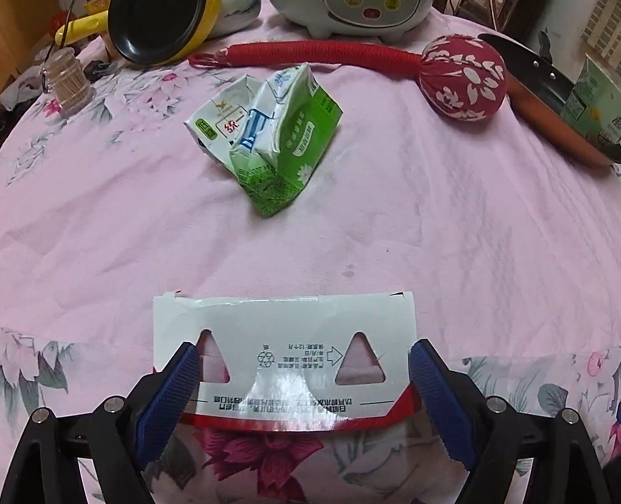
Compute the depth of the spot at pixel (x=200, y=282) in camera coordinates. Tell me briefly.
5.4 inches or so.
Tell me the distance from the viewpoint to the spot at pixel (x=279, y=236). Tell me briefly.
Depth: 5.9 inches.
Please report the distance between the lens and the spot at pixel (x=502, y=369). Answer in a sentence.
The spot at pixel (x=502, y=369) sits about 4.7 inches away.
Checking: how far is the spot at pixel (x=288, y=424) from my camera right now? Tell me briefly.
3.9 inches, roughly.
